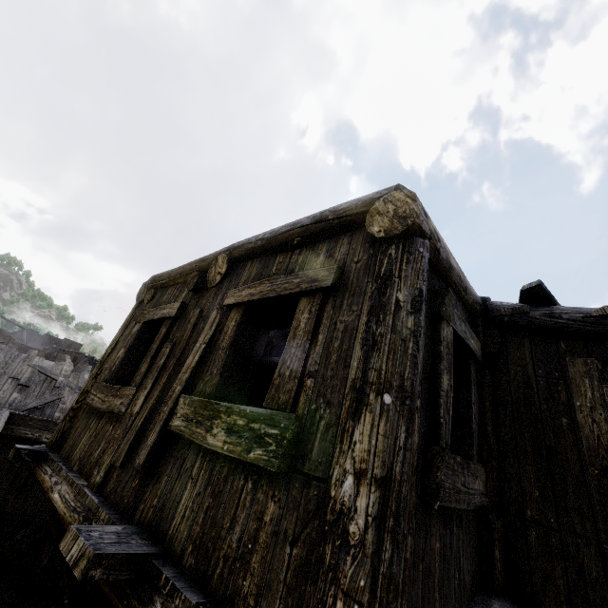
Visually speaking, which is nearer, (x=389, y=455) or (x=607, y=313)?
(x=389, y=455)

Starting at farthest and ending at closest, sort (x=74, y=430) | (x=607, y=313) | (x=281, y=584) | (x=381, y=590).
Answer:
(x=74, y=430)
(x=607, y=313)
(x=281, y=584)
(x=381, y=590)

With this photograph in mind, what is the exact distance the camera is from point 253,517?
169cm

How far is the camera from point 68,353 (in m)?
57.2

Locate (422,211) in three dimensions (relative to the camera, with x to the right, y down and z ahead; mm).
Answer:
(864, -677, 2221)

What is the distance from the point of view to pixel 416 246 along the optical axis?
2156mm

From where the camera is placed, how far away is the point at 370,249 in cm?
231

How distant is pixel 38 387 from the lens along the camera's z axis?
13133mm

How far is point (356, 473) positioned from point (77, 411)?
4.45 m

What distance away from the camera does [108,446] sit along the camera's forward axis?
305cm

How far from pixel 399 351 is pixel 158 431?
2102 mm

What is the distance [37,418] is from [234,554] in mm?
13919

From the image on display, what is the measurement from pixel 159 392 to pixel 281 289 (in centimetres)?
169

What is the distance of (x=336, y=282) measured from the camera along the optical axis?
229cm

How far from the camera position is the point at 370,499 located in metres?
1.37

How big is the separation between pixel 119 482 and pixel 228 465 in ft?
4.53

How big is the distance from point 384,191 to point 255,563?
2601 mm

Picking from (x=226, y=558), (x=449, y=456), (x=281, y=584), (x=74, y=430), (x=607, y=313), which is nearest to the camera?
(x=281, y=584)

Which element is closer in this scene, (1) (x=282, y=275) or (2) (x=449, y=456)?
(2) (x=449, y=456)

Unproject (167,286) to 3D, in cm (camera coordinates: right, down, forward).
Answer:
(-212, -27, 472)

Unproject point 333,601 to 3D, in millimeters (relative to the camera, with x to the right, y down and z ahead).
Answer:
(119, 1182, 1206)

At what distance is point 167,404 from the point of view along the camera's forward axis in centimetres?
272
